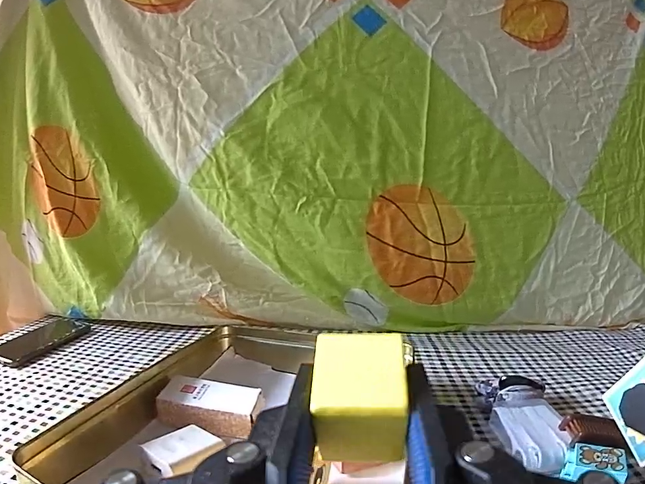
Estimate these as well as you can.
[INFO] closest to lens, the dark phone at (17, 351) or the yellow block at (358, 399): yellow block
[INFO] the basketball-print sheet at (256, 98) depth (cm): 47
